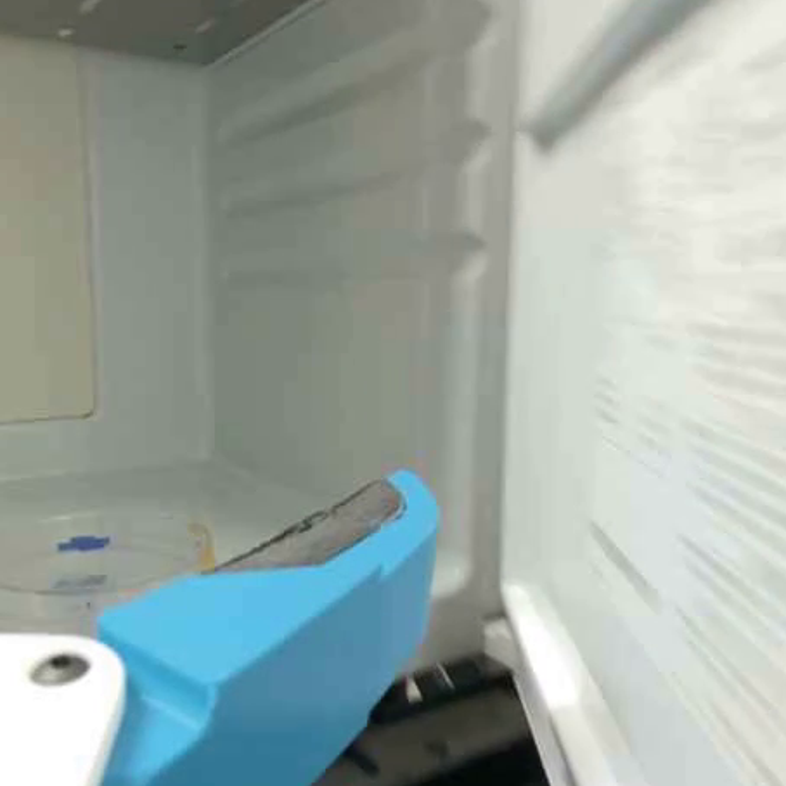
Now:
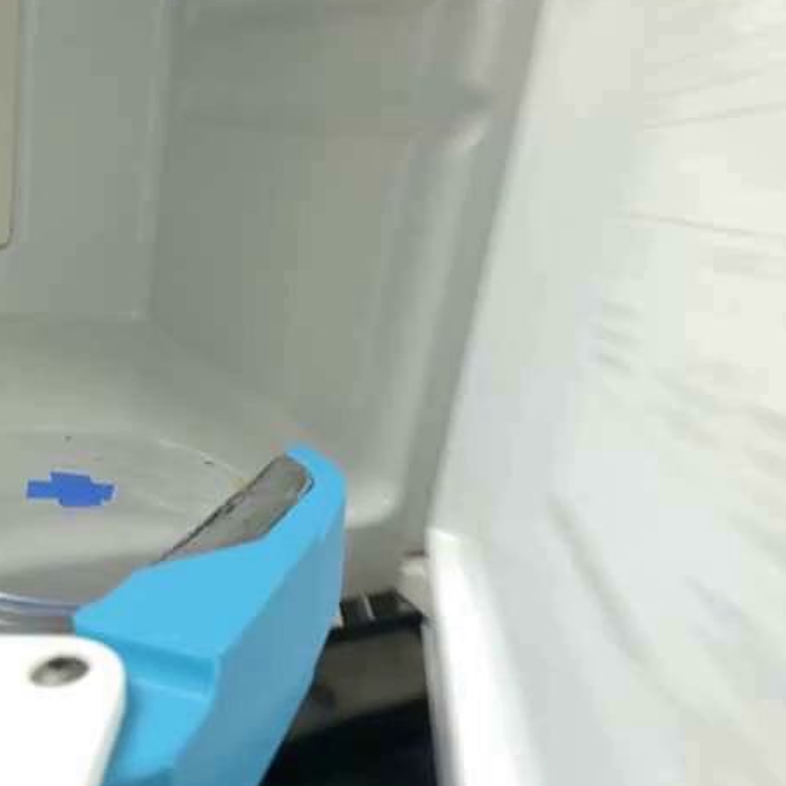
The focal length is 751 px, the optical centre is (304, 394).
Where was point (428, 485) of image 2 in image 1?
[493, 554]
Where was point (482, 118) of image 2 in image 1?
[478, 256]
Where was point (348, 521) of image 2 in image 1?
[432, 595]
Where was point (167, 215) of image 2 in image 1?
[222, 365]
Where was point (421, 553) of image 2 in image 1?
[500, 614]
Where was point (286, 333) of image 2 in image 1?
[345, 446]
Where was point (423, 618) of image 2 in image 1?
[512, 674]
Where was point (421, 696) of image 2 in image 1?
[522, 736]
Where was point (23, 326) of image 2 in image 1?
[113, 479]
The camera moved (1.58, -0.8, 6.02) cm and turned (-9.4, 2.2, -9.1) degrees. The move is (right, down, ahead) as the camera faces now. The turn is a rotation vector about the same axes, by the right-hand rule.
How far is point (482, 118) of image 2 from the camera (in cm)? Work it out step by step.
Match in image 1: (478, 256)
Lens distortion: small
Corrected for the turn = (478, 256) rotated by (9.4, -2.2, 9.1) degrees = (485, 154)
Parallax in y = 154 - 118 = 36 px
Pixels from centre = 154 - 394 = -240 px
Depth = (focal length * move down - pixels from centre * move ahead) / parallax = (751 * (-0.8) - (-240) * 6.02) / 36 = (-600.8 - (-1444.8)) / 36 = 844 / 36 = 23.4 cm
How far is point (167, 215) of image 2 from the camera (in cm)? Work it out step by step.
Match in image 1: (222, 365)
Lens distortion: small
Corrected for the turn = (222, 365) rotated by (9.4, -2.2, 9.1) degrees = (206, 224)
Parallax in x = 206 - 167 = 39 px
Pixels from centre = 206 - 304 = -98 px
Depth = (focal length * move right - pixels from centre * move ahead) / parallax = (751 * 1.58 - (-98) * 6.02) / 39 = (1186.58 - (-589.96)) / 39 = 1776.54 / 39 = 45.6 cm
